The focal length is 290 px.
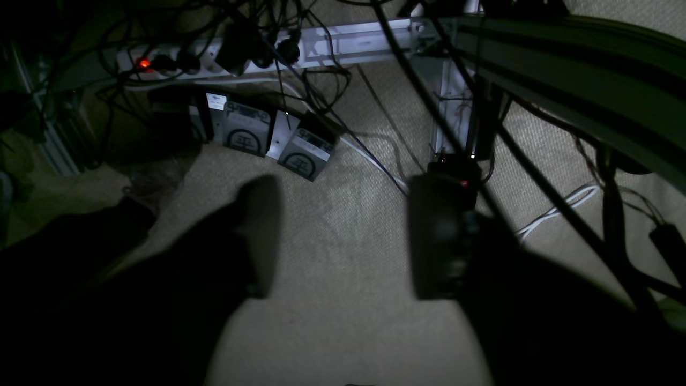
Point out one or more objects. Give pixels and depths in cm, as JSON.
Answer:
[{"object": "power strip", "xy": [177, 62], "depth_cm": 46.7}]

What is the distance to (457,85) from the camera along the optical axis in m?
0.50

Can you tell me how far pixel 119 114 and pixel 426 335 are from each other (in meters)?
1.10

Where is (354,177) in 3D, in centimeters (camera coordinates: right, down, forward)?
(1.4, -4.4, 68.4)

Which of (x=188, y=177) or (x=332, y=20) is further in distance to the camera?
(x=188, y=177)

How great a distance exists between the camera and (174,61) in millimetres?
466

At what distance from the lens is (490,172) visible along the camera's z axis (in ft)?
2.17

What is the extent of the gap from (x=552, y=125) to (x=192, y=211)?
33.87 inches

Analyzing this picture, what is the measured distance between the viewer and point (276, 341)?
1127 mm

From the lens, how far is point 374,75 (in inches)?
22.03

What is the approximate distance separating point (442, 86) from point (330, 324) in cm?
86.2

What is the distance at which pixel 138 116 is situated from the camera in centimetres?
61.2

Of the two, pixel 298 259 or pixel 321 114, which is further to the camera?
pixel 298 259

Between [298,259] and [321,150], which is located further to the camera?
[298,259]

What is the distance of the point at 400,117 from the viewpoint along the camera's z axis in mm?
601

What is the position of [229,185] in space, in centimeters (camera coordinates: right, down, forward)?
(-29.0, -2.6, 70.6)

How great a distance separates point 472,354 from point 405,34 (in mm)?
1114

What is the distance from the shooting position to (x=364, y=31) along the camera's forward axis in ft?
1.55
